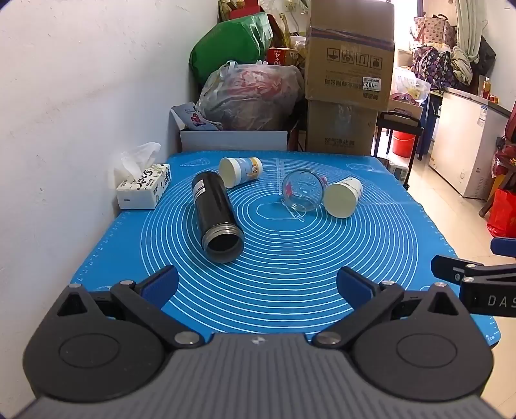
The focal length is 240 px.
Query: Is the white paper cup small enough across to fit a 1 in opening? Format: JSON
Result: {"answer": false}
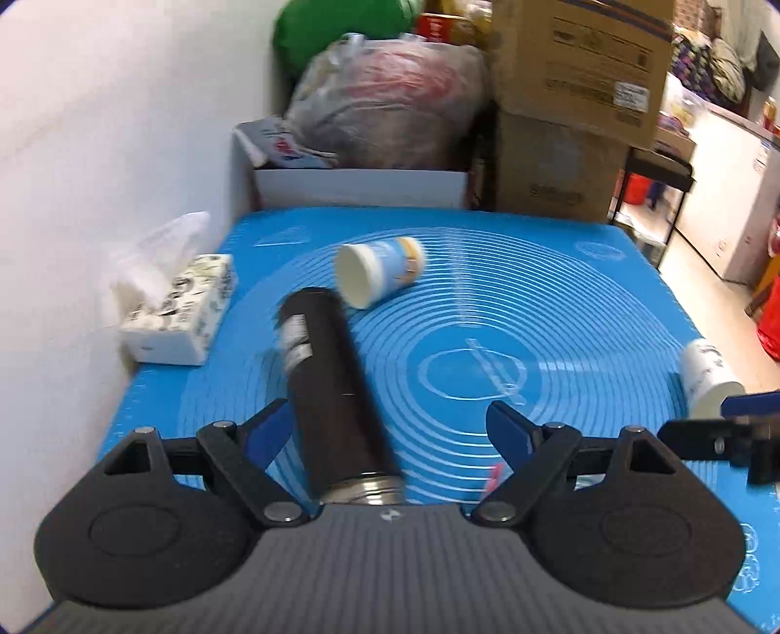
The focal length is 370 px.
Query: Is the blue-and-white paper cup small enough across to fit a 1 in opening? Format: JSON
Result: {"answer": false}
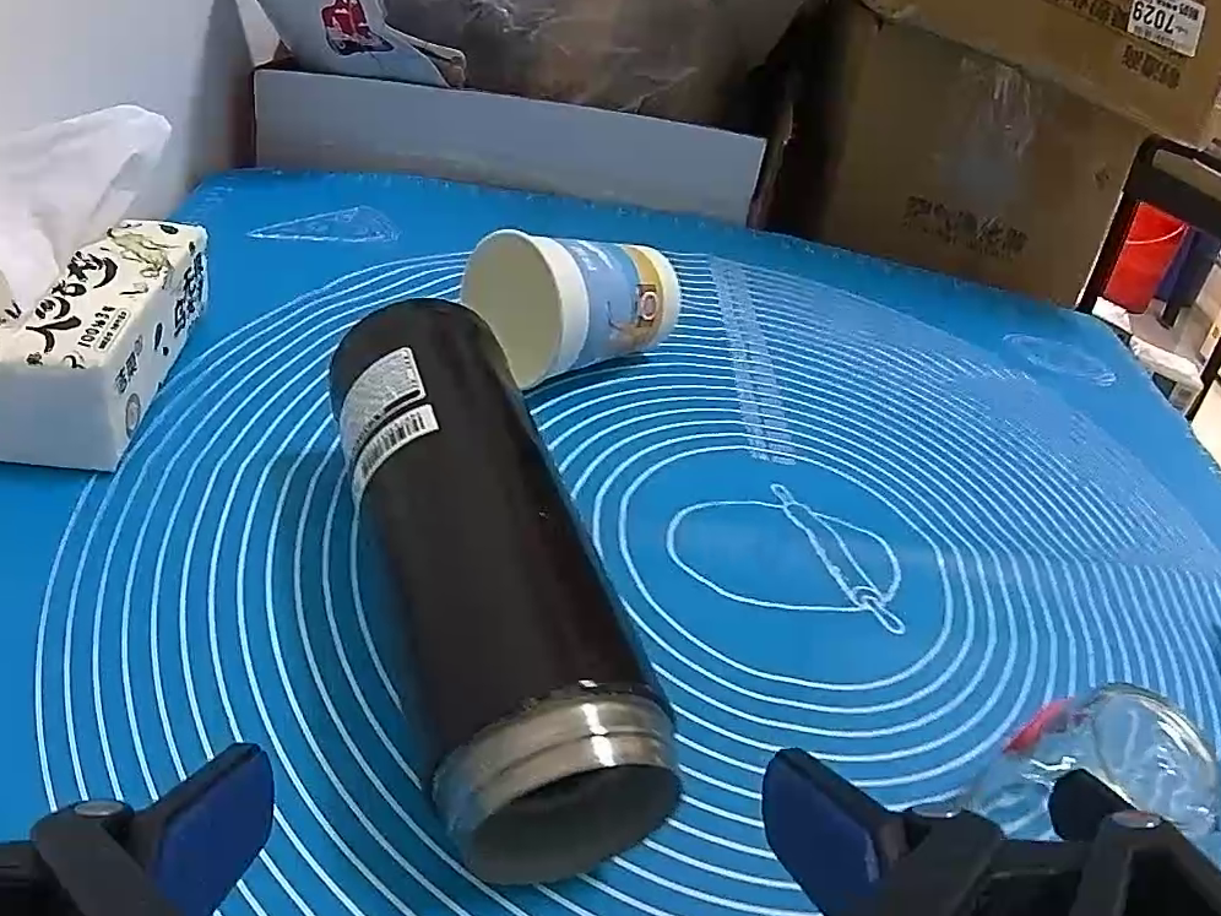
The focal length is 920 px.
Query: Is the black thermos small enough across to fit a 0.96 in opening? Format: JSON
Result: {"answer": false}
